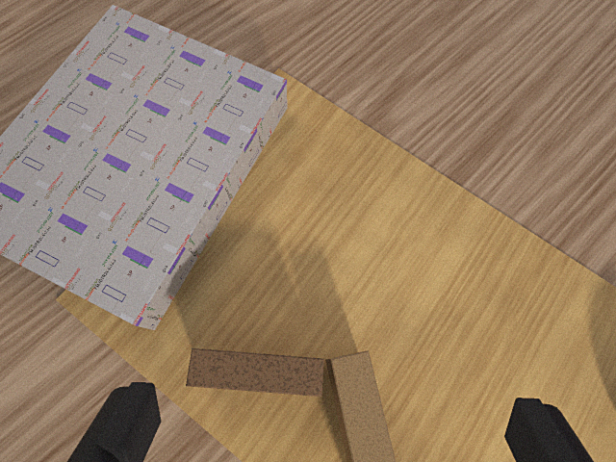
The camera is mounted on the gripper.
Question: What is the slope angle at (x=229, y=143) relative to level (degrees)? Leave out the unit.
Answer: 0

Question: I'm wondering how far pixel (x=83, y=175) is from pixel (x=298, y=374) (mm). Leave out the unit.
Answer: 196

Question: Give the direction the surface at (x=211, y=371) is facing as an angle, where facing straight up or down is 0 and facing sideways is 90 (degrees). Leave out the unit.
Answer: 0

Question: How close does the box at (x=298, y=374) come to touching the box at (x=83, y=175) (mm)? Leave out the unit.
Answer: 41

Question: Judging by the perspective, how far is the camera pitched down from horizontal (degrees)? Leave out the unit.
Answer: 72

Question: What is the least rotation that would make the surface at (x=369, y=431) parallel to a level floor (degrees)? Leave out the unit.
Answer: 0

